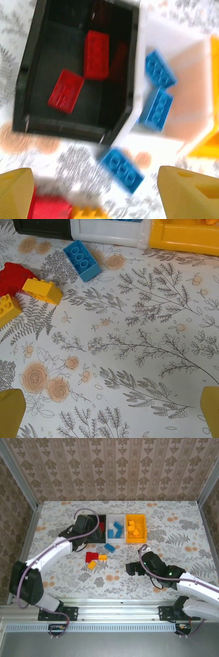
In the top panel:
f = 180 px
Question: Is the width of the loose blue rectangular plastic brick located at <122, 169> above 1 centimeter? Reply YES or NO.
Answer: YES

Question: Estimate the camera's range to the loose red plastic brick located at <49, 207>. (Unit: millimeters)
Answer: It's about 191 millimeters away.

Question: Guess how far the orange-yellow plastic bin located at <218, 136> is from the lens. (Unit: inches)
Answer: Close to 12.5 inches.

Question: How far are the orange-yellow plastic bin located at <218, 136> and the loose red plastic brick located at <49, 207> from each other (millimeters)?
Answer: roughly 308 millimeters

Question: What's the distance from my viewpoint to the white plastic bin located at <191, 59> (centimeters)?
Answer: 26.8 centimeters or so.

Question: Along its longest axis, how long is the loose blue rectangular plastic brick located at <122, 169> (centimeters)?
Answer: Around 6.4 centimeters long.

